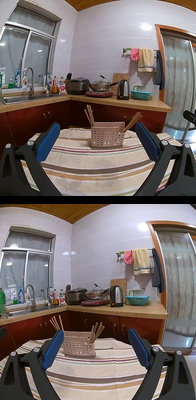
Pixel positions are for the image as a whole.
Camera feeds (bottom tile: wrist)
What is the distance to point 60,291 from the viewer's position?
149.2cm

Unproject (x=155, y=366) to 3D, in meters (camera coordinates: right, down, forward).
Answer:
(0.049, 0.053, 0.051)

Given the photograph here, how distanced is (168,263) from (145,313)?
106.7 centimetres

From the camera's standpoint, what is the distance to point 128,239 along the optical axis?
3.739 feet

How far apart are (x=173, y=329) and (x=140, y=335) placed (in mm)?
950

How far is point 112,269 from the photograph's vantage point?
137.4 cm

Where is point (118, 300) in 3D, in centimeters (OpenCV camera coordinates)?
(21.4, -2.0, 95.9)

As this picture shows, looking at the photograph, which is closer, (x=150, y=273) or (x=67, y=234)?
(x=150, y=273)

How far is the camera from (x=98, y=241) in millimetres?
1445

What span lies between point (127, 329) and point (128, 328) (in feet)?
0.05

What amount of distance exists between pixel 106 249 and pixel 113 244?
0.15 metres

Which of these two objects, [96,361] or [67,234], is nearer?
[96,361]

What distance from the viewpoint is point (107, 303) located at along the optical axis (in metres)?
1.24

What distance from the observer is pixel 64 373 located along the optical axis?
31.9cm

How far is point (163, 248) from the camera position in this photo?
1.02m

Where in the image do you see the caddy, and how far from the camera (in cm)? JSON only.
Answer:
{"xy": [78, 347], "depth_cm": 43.5}

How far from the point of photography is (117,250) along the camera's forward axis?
4.195 ft

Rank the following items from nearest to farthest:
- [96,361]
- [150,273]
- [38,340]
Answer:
[96,361] < [38,340] < [150,273]
